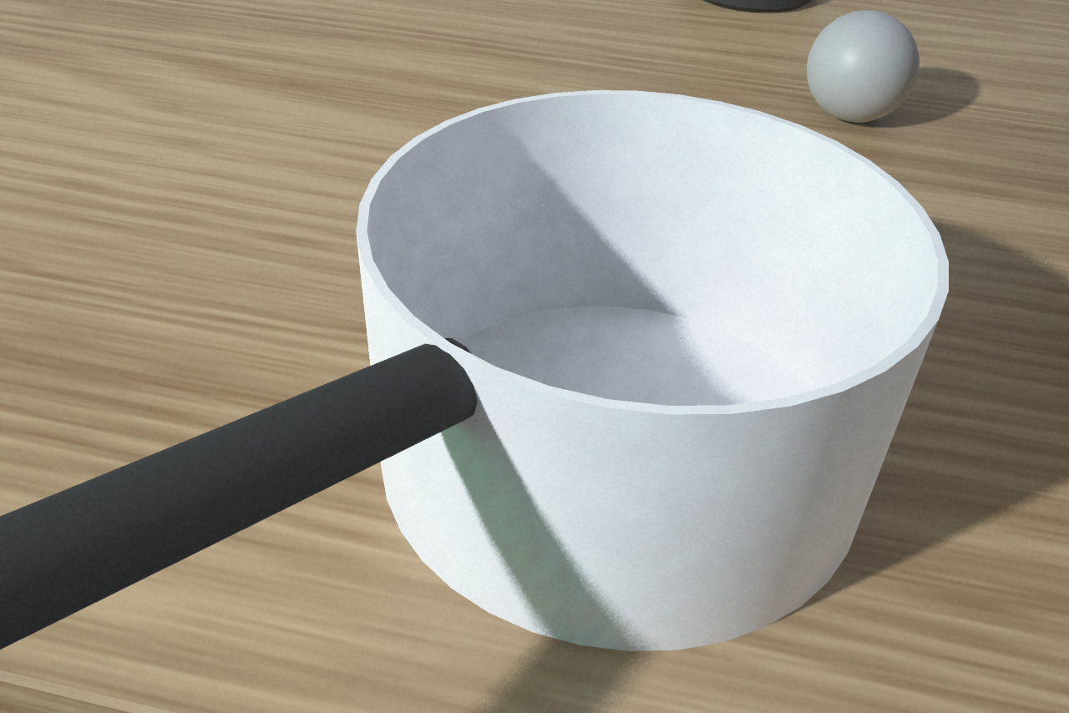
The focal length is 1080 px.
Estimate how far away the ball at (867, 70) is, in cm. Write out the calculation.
Actual size ≈ 5.5 cm
Edge pixels: (824, 27), (900, 104)
Apparent size = √((900 − 824)² + (104 − 27)²) = 108 px
Depth = focal length × actual size / apparent size = 1080 × 5.5 / 108 = 55.0 cm
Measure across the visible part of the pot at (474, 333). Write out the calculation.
Actual size ≈ 16.2 cm
Edge pixels: (473, 601), (475, 110)
Apparent size = √((475 − 473)² + (601 − 110)²) = 491 px
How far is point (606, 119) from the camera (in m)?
0.384
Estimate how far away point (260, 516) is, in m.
0.224
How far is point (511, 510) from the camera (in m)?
0.286
